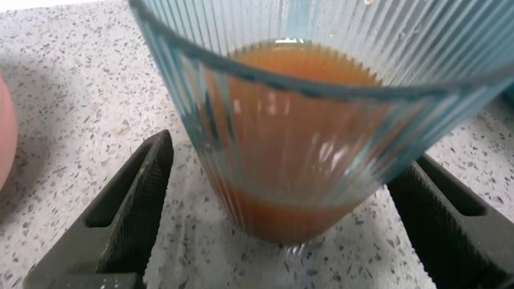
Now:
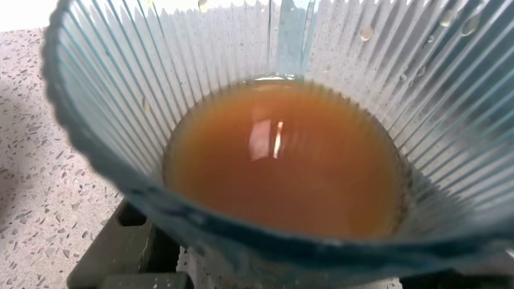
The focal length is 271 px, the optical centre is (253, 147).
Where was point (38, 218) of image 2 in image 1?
[73, 173]
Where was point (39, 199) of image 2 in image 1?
[72, 157]
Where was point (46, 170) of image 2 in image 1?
[75, 133]
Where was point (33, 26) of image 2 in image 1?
[51, 3]
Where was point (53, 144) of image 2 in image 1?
[79, 110]
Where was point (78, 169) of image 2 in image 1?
[105, 132]
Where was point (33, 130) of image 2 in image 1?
[60, 98]
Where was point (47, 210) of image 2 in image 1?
[79, 166]
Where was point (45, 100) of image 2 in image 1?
[69, 71]
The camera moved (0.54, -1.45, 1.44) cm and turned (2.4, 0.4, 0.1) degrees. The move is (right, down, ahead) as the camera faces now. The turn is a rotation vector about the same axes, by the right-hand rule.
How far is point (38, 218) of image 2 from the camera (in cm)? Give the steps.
Match in image 1: (73, 173)
Lens distortion: small
Without the rotation = (73, 173) rotated by (-2.4, -0.4, -0.1) degrees = (69, 185)
Disparity in y = 185 − 218 = -33 px
Pixels from centre = 185 − 147 = 38 px
Depth = (focal length × move down − pixels from centre × move ahead) / disparity = (271 × (-1.45) − 38 × 1.44) / (-33) = (-392.95 − 54.72) / (-33) = -447.67 / (-33) = 13.6 cm
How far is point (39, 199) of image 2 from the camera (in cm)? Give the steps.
Match in image 1: (72, 157)
Lens distortion: small
Without the rotation = (72, 157) rotated by (-2.4, -0.4, -0.1) degrees = (69, 169)
Disparity in x = 69 − 39 = 30 px
Pixels from centre = 69 − 253 = -184 px
Depth = (focal length × move right − pixels from centre × move ahead) / disparity = (271 × 0.54 − (-184) × 1.44) / 30 = (146.34 − (-264.96)) / 30 = 411.3 / 30 = 13.7 cm
